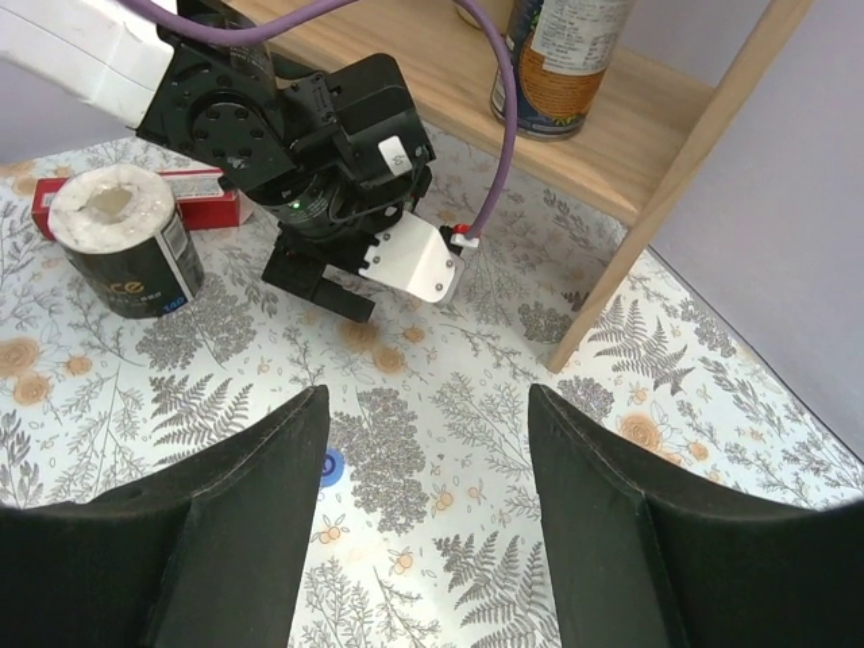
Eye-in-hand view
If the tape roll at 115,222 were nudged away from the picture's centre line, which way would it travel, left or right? Left.
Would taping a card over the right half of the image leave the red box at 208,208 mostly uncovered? Yes.
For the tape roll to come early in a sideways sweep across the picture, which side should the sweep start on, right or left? Left.
